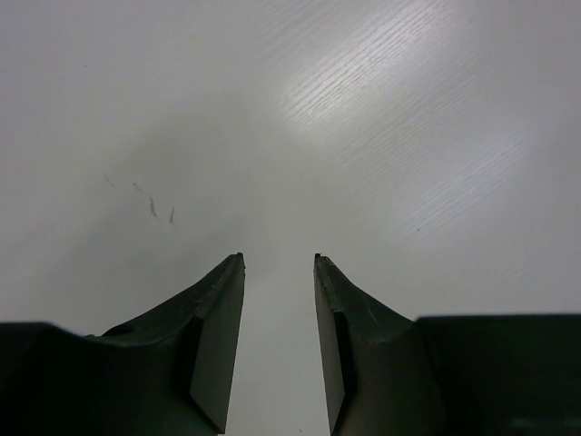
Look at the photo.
<question>How do point [206, 271] and point [146, 34] compare, which is closer to the camera?</question>
<answer>point [146, 34]</answer>
<question>please estimate depth for point [438, 143]</question>
<answer>30.6 cm</answer>
<question>Which is farther away in this picture, point [258, 418] or point [509, 95]?</question>
<answer>point [258, 418]</answer>
<question>Checking: how far is point [483, 306] from my camera right now?</question>
<answer>35.2 cm</answer>
<question>Guess how far point [487, 273] is from the lens.</question>
<answer>34.3 cm</answer>
<question>Give me the direct distance from point [146, 34] to point [206, 271].</question>
<answer>19.4 cm</answer>
